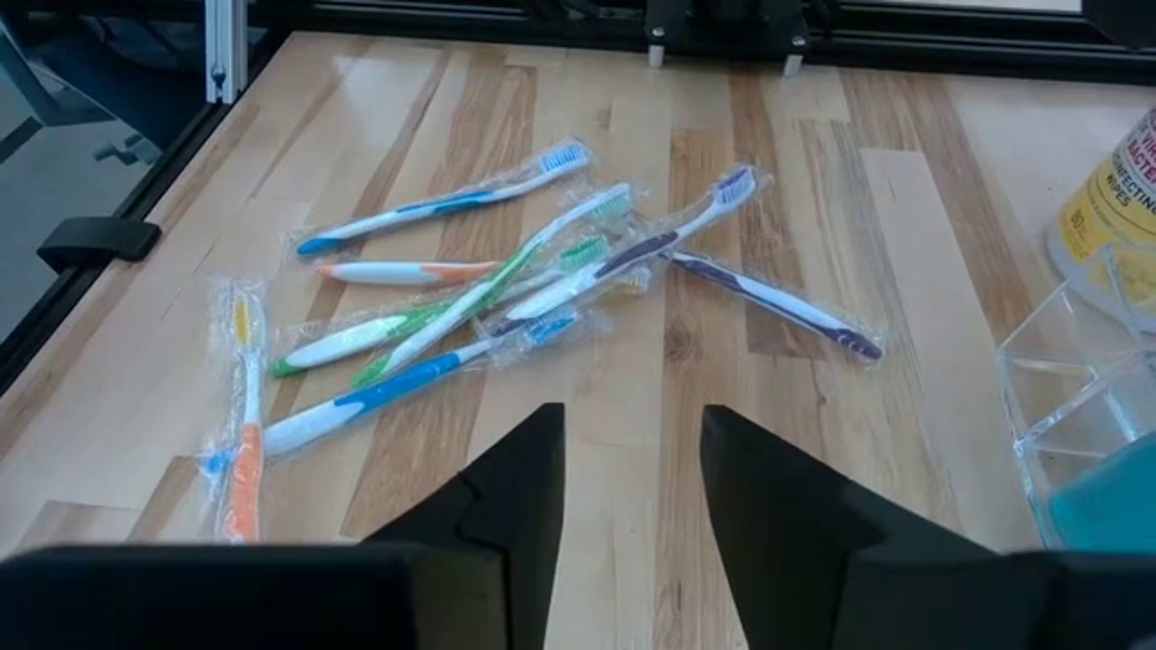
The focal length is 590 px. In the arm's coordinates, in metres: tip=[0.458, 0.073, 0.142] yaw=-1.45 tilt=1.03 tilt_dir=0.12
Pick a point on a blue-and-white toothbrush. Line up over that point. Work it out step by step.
Blue-and-white toothbrush: at (568, 156)
Going straight down, the gripper lands at: (602, 616)
Gap right in the picture ≈ -0.017 m
Gap up in the picture ≈ 0.267 m
Picture right, in the arm's axes = (cos(yaw), sin(yaw)) = (cos(-1.45), sin(-1.45)) = (0.121, -0.993)
Picture up, in the arm's axes = (-sin(yaw), cos(yaw)) = (0.993, 0.121)
Move = gap right × picture right + gap up × picture up = -0.017 × (0.121, -0.993) + 0.267 × (0.993, 0.121) = (0.263, 0.049) m
New position = tip + move = (0.458, 0.073) + (0.263, 0.049) = (0.721, 0.122) m
Length of the move = √(0.263² + 0.049²) = 0.268 m
Lined up already (within 0.02 m)? 0.268 ≥ 0.02, so no
